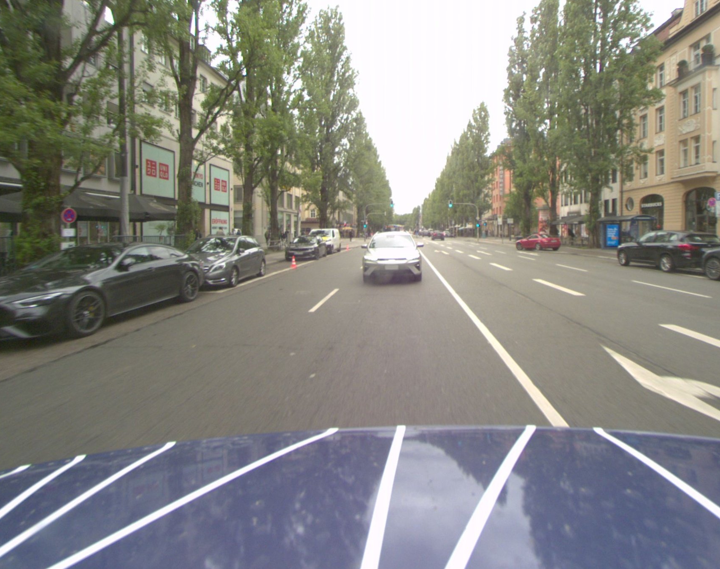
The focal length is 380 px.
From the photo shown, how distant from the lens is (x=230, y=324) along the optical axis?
25.0ft

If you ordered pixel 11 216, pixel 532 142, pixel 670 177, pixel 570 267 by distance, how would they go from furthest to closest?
pixel 532 142
pixel 670 177
pixel 570 267
pixel 11 216

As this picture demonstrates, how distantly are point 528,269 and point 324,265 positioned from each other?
376 inches

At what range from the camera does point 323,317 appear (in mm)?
7842

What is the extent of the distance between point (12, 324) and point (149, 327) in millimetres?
2122

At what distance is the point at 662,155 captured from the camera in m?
31.2

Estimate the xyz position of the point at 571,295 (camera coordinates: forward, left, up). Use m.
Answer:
(9.01, -5.22, -0.26)

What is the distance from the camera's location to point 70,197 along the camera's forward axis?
1272 cm

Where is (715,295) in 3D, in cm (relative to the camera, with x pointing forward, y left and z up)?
(879, -895, -32)

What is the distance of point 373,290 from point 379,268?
2.11ft

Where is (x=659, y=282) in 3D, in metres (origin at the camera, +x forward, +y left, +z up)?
(11.09, -9.39, 0.02)

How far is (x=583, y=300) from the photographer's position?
27.6 feet

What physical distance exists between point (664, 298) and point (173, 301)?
11097 mm

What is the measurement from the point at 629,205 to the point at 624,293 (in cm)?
3589

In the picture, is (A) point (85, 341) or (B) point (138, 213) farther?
(B) point (138, 213)

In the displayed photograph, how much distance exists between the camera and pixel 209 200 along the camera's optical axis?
35350 millimetres

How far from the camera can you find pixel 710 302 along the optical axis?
7935mm

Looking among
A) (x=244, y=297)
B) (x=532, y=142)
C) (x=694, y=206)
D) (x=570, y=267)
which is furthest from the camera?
(x=532, y=142)

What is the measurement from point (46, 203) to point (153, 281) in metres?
6.22

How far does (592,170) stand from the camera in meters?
28.4

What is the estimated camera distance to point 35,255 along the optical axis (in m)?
11.8

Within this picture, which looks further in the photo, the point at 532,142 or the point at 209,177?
the point at 532,142

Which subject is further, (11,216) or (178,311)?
(11,216)
